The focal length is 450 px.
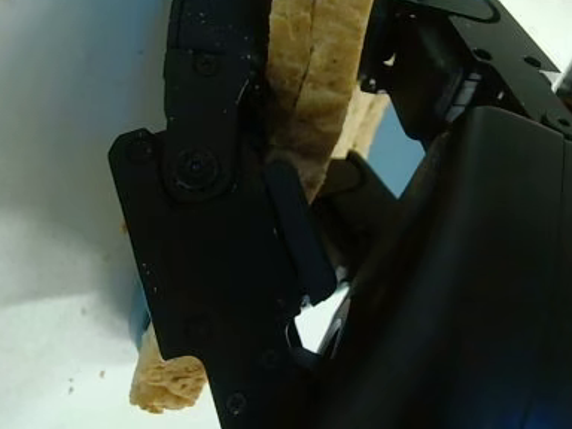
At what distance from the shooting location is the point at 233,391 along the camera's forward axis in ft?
0.232

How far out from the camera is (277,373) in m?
0.071

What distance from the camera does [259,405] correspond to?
0.070 meters

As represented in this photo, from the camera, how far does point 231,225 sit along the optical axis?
0.076m

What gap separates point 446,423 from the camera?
0.052m

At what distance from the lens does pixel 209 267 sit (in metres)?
0.075

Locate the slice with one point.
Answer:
[323,24]

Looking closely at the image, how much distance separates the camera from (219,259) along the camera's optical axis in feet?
0.246

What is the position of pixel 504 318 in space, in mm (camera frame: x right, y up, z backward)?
(28, -13, -55)

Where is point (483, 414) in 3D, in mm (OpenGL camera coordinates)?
(24, -24, -52)

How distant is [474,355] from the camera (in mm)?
53
